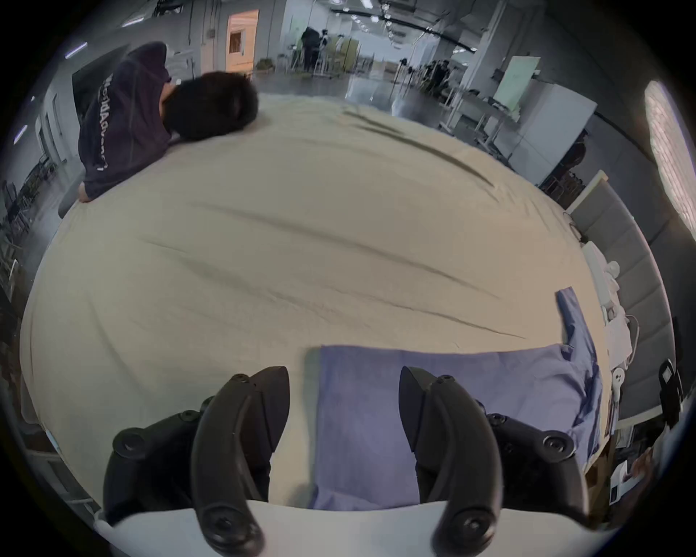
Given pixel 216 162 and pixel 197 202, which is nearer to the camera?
pixel 197 202

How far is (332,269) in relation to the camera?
0.208 meters

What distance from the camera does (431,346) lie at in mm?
187

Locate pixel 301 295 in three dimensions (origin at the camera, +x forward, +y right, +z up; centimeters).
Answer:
(18.8, -4.3, -1.5)

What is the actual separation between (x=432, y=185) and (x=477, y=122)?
5409 millimetres

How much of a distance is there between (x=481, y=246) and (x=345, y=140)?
33.4 centimetres

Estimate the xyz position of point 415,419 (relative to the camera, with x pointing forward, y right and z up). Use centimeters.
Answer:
(8.1, 3.2, -6.7)

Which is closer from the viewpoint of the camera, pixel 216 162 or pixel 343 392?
pixel 343 392

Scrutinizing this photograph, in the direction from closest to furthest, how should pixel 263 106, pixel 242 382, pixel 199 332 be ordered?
pixel 242 382 < pixel 199 332 < pixel 263 106

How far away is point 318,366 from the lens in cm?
16.0

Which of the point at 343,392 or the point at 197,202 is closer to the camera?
the point at 343,392

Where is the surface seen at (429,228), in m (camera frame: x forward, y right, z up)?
(0.272, 0.114, 0.072)

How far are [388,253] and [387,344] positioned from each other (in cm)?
10.5

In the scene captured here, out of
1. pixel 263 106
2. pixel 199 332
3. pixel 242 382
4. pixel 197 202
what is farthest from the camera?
pixel 263 106

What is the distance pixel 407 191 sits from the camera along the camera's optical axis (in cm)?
30.8

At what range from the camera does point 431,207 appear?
0.301 m

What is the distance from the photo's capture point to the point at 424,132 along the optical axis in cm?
52.3

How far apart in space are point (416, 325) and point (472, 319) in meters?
0.080

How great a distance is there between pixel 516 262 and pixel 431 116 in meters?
3.735

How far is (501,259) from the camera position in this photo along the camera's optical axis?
0.281 meters

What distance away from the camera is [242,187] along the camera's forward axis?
0.247m

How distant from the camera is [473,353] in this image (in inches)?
7.50

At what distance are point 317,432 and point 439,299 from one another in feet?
0.594
